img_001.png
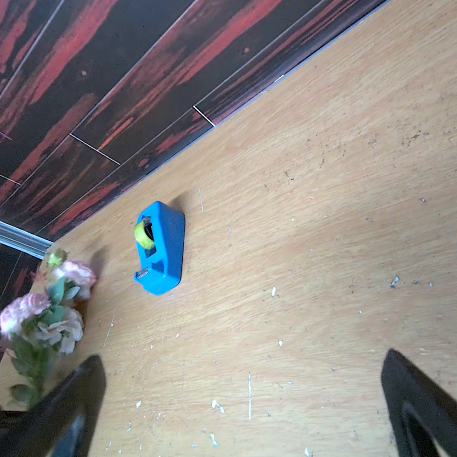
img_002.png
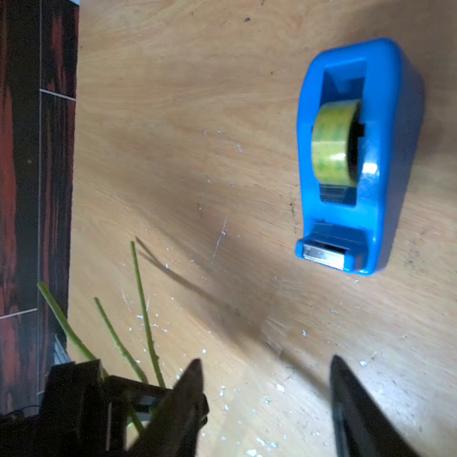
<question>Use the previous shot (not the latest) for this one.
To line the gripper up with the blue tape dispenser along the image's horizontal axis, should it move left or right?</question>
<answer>left</answer>
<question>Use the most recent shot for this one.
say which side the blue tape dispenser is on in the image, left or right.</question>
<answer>right</answer>
